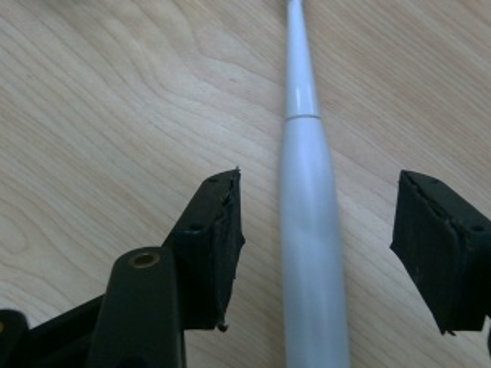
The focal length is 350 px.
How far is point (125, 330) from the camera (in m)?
0.051
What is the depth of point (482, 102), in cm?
17.0
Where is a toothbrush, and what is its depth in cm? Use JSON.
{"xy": [315, 336], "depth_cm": 13.2}
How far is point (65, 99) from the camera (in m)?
0.163
